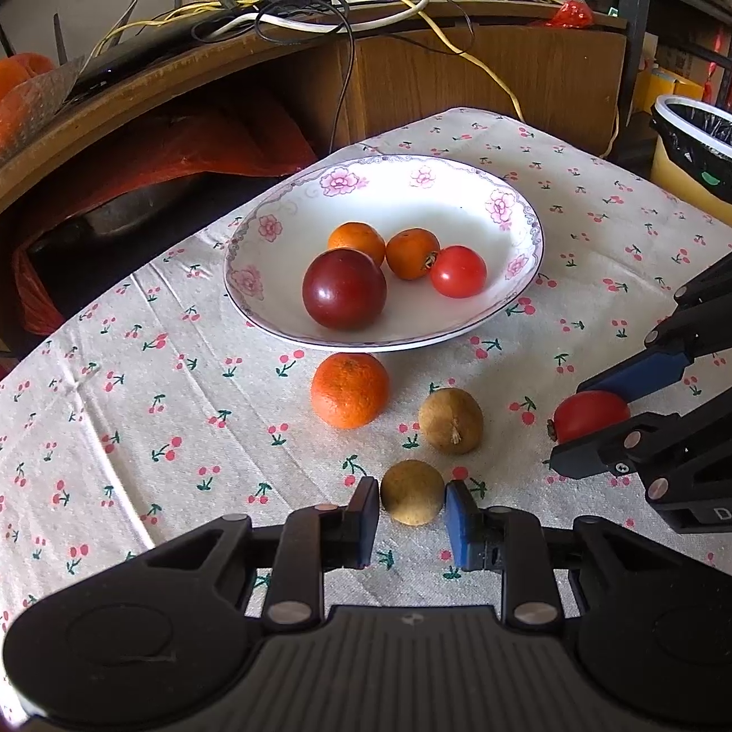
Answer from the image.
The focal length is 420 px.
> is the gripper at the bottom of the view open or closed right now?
it's partly open, with its jaws on either side of a small round brown thing.
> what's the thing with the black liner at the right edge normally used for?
it's used for holding trash.
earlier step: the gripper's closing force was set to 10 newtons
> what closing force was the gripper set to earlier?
10 newtons
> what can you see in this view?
there's a floral dish with fruit in it, more fruit on a patterned cloth, two black grippers, some cables, a bin and red plastic bags.
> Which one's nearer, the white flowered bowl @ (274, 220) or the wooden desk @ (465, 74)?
the white flowered bowl
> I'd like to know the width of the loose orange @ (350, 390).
3 centimetres
